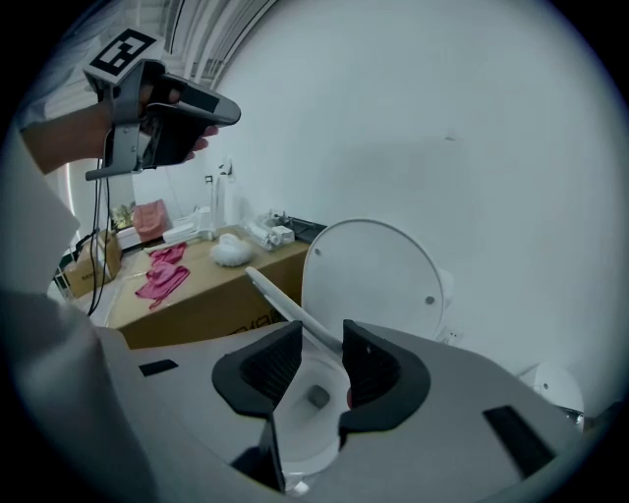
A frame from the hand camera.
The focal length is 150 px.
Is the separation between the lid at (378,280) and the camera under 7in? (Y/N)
N
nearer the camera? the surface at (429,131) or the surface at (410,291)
surface at (410,291)
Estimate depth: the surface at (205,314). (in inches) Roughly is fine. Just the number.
13
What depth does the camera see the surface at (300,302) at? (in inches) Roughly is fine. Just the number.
24
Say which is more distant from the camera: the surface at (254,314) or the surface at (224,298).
surface at (254,314)
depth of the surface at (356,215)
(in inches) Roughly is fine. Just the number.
20
